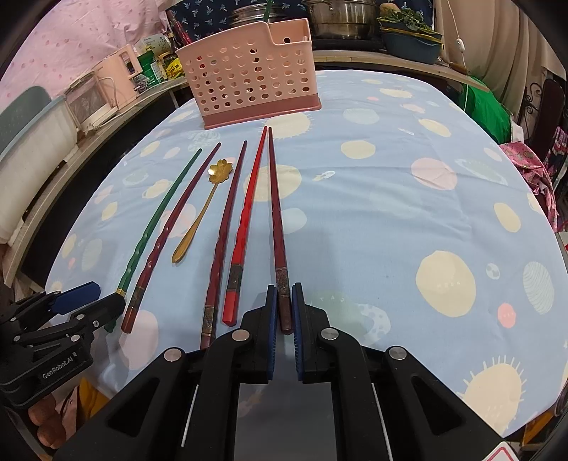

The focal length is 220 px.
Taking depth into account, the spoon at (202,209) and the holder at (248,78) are twenty centimetres apart.
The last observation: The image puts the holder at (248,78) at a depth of twenty-three centimetres.
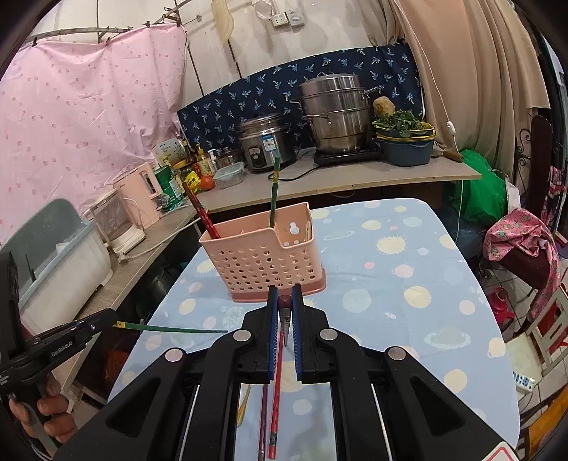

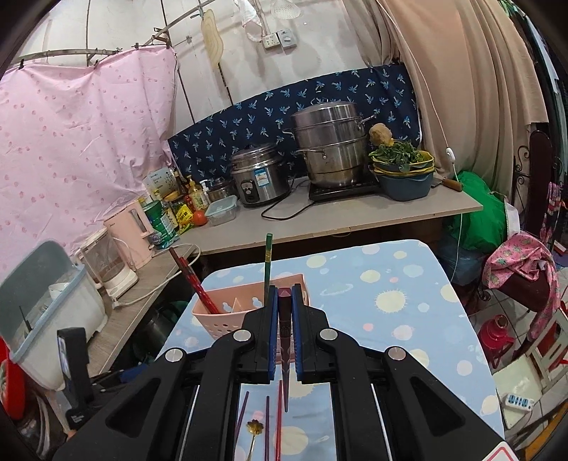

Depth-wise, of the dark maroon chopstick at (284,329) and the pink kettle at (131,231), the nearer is the dark maroon chopstick.
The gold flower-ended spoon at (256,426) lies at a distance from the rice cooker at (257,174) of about eighty-eight centimetres.
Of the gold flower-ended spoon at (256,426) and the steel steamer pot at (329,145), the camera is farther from the steel steamer pot.
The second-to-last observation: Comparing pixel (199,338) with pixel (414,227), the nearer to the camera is pixel (199,338).
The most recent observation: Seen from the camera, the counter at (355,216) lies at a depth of sixty-nine centimetres.
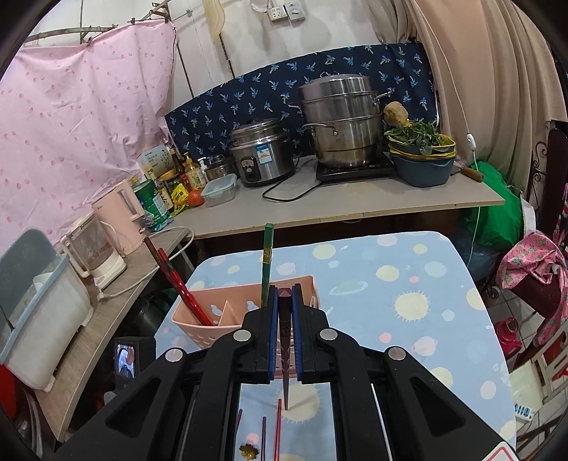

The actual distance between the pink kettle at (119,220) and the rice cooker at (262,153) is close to sixty centimetres.
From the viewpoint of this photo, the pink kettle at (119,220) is sixty-two centimetres away.
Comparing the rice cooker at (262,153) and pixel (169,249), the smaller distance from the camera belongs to pixel (169,249).
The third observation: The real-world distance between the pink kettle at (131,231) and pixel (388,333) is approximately eighty-nine centimetres.
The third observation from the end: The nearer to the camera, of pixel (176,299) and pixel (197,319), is pixel (197,319).
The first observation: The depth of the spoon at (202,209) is nineteen centimetres.
